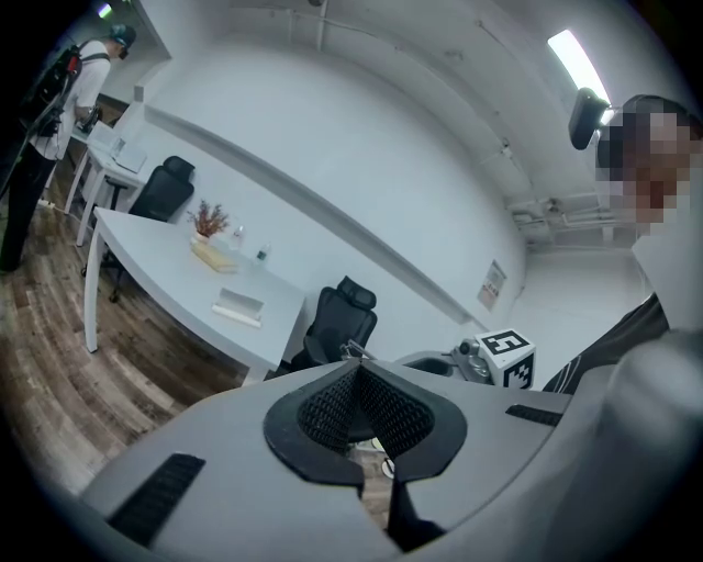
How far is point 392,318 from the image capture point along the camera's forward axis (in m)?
1.583

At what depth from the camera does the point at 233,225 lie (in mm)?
1162

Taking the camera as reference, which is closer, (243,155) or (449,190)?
(243,155)

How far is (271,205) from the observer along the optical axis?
122.5cm

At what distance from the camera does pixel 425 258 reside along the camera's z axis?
4.693 feet

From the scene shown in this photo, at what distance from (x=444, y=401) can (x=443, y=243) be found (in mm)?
1670

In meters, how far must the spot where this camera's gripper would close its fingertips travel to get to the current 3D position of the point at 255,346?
0.434

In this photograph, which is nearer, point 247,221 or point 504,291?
point 247,221

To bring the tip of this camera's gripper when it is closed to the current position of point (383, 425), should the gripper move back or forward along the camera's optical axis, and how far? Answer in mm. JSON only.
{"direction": "back", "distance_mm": 34}

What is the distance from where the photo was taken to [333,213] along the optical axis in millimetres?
1352

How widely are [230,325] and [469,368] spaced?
1.861 ft

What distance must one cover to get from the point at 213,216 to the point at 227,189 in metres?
0.667

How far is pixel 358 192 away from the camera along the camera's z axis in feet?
4.051

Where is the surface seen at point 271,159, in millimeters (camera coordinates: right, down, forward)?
(-643, -940, 1049)

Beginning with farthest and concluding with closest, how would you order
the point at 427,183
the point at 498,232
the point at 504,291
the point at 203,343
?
the point at 504,291
the point at 498,232
the point at 427,183
the point at 203,343

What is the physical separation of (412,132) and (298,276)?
1.760m

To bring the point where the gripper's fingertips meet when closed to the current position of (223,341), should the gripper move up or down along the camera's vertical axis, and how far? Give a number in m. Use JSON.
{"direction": "down", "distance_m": 0.112}

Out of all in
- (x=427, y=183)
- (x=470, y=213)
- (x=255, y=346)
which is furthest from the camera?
(x=470, y=213)

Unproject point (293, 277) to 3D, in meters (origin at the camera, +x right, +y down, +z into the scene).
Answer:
(-0.503, -0.025, 1.330)

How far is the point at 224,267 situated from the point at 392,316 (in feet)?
4.619

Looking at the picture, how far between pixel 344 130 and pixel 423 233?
1149 mm

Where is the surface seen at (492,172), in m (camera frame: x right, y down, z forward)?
(1.679, -1.308, 1.460)

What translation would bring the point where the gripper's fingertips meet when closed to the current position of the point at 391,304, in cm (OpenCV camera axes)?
(34.8, 18.3, 145.4)

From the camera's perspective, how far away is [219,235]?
1.139m

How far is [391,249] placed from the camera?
136.1cm

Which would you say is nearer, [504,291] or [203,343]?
[203,343]

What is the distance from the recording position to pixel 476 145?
131.0cm
